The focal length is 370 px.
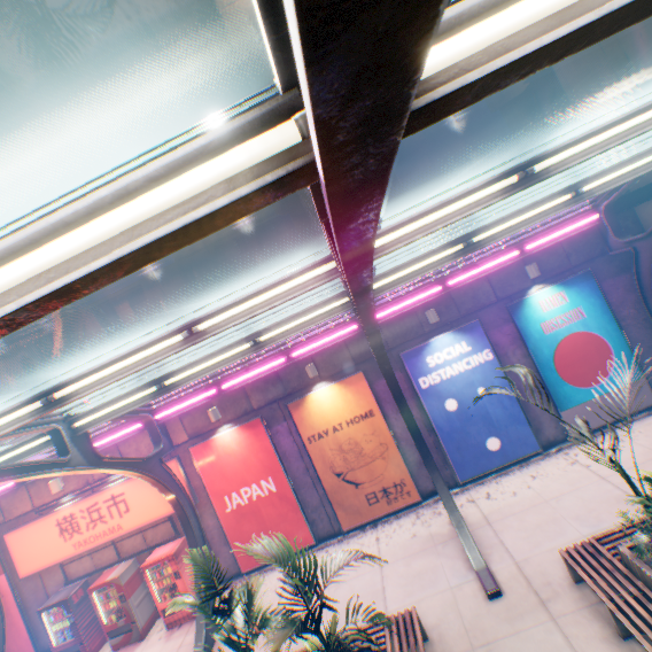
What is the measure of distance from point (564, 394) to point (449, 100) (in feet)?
40.4

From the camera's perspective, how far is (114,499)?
39.9 ft

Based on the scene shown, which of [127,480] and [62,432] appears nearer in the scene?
[62,432]

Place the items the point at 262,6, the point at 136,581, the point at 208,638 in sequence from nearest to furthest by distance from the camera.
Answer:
the point at 262,6 < the point at 208,638 < the point at 136,581

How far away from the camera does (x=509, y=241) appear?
11.4 m

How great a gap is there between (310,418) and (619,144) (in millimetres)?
9817

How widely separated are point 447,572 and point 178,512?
739 cm

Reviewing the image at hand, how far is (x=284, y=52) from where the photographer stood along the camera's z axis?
3.50 feet

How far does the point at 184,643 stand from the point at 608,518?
11.2 meters

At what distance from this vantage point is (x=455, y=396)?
11.5 m

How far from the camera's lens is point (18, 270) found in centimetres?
138

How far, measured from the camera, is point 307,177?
54.5 inches

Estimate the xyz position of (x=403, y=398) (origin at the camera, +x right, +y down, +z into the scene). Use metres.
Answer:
(2.11, 1.97, 10.18)

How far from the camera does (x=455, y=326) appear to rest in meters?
11.6

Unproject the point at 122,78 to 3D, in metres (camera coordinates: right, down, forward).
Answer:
(-6.09, -7.40, 10.57)

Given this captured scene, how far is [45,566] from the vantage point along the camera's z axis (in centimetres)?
1239

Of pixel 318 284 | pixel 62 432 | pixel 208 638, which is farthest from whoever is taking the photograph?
pixel 208 638

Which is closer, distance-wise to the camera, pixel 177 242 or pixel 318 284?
pixel 177 242

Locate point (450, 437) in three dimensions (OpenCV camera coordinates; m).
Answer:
(3.82, 3.42, 11.51)

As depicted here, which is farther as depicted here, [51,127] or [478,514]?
[51,127]

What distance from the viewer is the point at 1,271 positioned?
1.38m

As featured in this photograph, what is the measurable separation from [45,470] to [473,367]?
434 inches

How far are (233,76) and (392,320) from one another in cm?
814
